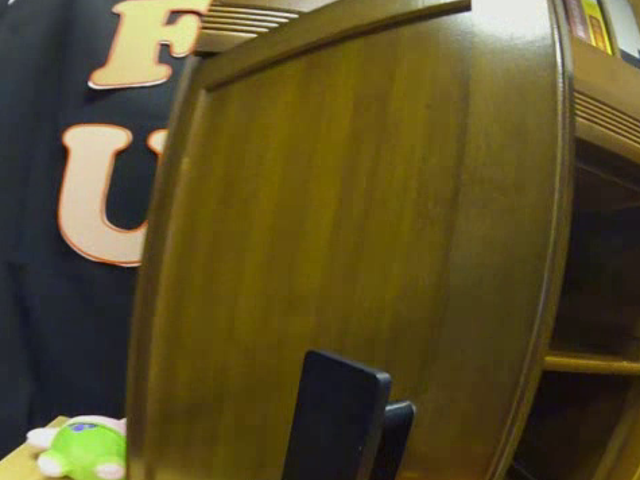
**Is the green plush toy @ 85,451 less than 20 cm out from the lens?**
no

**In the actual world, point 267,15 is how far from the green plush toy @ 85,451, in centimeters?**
61.3

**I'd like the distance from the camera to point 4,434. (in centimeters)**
71.2

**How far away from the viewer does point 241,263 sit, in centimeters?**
24.5

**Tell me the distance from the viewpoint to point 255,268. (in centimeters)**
23.5

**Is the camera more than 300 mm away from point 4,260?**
yes

